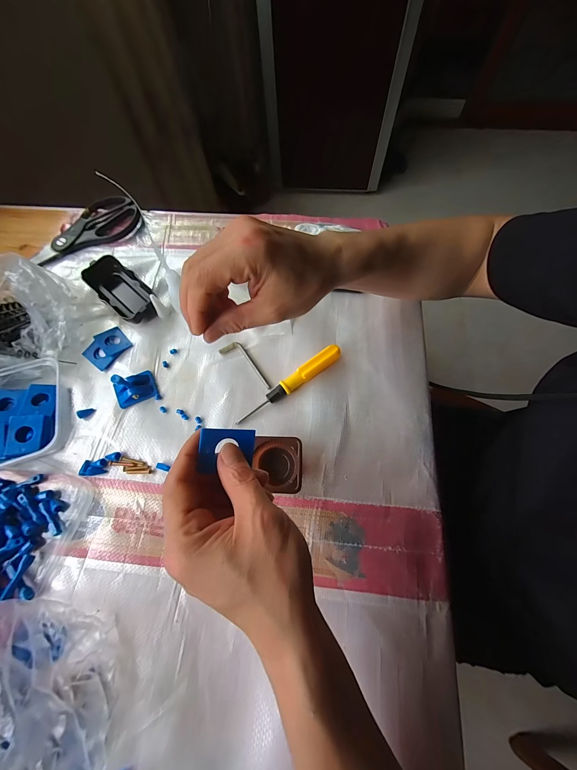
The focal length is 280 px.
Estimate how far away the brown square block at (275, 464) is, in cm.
29.0
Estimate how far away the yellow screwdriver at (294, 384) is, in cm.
32.3
